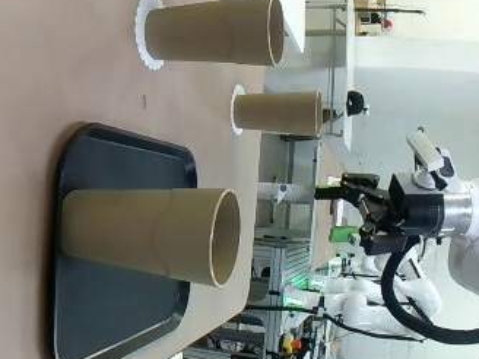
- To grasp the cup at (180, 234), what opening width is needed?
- ~0.071 meters
